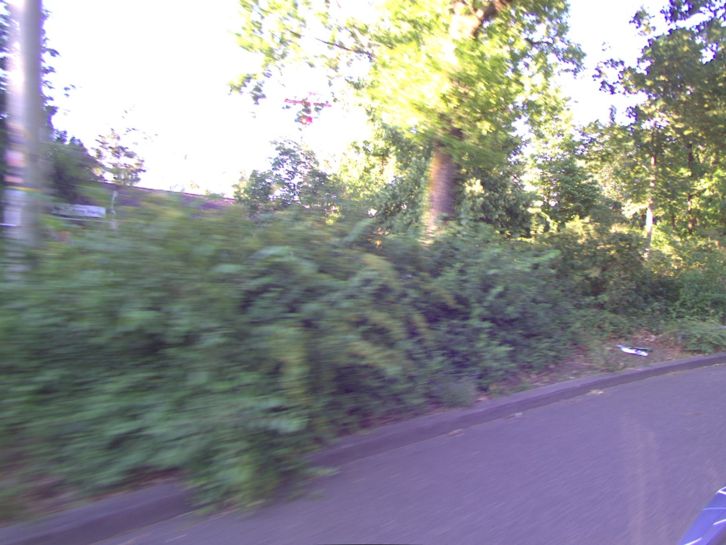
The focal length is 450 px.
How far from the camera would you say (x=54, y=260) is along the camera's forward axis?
3.69 meters

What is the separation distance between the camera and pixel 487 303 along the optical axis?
525cm

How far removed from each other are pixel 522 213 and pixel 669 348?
593 inches

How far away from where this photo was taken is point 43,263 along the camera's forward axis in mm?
3805

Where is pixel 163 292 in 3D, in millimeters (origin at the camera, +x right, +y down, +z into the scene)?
(-1542, 145, 3509)

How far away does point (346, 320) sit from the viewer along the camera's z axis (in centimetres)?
457

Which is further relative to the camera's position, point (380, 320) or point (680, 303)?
point (680, 303)

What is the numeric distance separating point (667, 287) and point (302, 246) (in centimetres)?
916

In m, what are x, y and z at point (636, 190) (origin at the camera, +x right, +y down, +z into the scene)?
(7.32, -2.10, 11.91)

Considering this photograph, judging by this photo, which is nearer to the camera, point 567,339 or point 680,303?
point 567,339

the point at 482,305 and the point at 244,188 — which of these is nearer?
the point at 482,305

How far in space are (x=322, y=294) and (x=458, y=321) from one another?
183 centimetres

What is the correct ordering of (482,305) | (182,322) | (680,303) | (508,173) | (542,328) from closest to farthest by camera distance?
(182,322)
(482,305)
(542,328)
(680,303)
(508,173)

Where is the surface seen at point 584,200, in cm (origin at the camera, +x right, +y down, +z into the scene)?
(1476, -459, 2975)

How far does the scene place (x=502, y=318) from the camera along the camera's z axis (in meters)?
5.57

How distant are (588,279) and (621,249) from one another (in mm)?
1654

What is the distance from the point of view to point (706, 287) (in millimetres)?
10285

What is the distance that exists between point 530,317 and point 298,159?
357 centimetres

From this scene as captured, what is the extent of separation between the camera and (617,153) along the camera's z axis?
1093 cm

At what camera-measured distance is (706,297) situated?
995 centimetres

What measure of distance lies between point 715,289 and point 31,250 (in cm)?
1256

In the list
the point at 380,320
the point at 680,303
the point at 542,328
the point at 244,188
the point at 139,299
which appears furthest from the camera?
the point at 244,188

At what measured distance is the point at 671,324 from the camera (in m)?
7.88
